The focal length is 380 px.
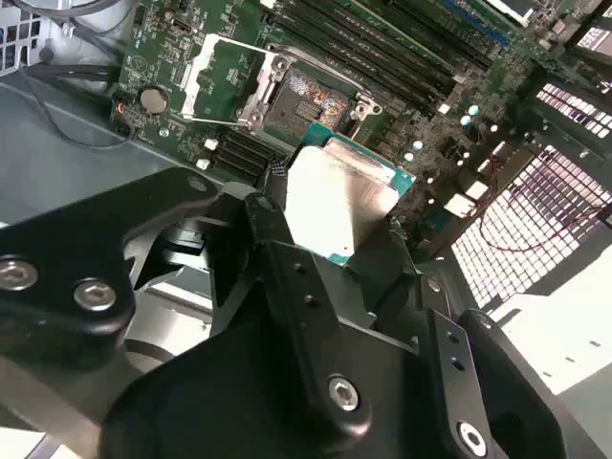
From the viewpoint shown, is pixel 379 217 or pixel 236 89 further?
pixel 236 89

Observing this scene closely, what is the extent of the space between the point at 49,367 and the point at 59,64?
325 mm

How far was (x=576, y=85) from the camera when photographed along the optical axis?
0.23m

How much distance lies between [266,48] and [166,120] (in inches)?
4.03

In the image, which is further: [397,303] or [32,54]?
[32,54]

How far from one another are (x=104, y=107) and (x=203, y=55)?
13.3 centimetres

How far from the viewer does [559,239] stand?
240mm

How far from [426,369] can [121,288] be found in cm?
6.2

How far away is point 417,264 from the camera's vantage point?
339 millimetres

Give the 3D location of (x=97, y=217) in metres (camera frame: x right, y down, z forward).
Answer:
(-0.042, -0.002, 0.076)

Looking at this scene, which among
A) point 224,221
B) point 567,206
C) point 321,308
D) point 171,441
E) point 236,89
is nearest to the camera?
point 171,441

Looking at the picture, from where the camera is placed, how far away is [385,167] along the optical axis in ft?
0.49

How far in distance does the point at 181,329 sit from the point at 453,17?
37.5cm

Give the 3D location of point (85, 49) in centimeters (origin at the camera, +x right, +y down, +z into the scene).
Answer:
(-17.4, -14.3, 29.9)

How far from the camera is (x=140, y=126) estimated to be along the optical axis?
0.32 meters

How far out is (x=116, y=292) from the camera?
6.2cm

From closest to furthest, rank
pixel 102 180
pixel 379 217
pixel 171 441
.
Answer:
pixel 171 441, pixel 379 217, pixel 102 180

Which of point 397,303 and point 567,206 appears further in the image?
point 567,206

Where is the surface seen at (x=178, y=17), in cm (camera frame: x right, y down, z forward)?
(-8.7, -14.6, 26.1)

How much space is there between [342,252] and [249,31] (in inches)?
8.00

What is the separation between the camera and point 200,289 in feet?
0.76

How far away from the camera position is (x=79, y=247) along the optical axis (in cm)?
6.7

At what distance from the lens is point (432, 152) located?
1.066 feet
